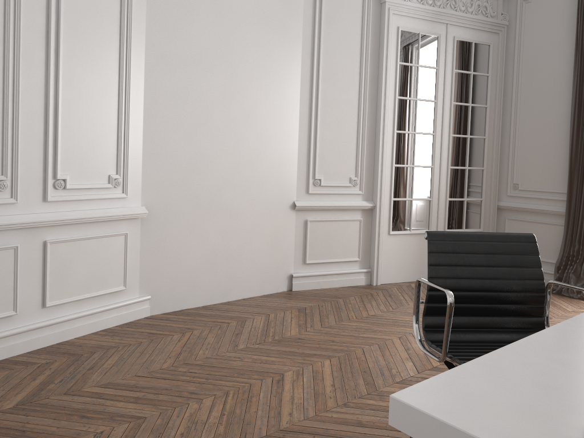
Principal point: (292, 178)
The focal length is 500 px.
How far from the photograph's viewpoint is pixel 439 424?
892 millimetres

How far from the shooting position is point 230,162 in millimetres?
4113

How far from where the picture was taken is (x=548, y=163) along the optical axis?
5.18 metres

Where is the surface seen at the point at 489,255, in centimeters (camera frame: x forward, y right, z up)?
(207, 81, -32)

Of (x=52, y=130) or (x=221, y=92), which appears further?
(x=221, y=92)

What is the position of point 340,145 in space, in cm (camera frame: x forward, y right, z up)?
(475, 45, 31)

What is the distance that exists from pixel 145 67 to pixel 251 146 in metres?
1.09

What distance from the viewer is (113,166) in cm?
343

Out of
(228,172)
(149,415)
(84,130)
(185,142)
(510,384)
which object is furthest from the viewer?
(228,172)

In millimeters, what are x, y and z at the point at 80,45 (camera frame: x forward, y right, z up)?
(3184, -1335, 838)

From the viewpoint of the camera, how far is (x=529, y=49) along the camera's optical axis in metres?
5.34

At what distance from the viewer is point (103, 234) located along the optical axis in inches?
133

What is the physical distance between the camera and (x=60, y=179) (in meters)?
3.11

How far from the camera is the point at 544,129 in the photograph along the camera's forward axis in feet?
17.1

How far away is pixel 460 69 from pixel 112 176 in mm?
3658

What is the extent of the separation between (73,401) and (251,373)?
0.90 m

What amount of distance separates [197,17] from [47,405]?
9.07 ft

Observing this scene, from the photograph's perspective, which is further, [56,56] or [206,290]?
[206,290]

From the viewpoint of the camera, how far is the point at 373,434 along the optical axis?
2.22m

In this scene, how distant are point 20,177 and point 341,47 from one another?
9.76 feet

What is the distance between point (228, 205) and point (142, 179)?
30.4 inches

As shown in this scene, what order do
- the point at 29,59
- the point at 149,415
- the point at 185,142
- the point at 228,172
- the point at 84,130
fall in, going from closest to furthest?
1. the point at 149,415
2. the point at 29,59
3. the point at 84,130
4. the point at 185,142
5. the point at 228,172

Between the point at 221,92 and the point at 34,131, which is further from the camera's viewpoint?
the point at 221,92
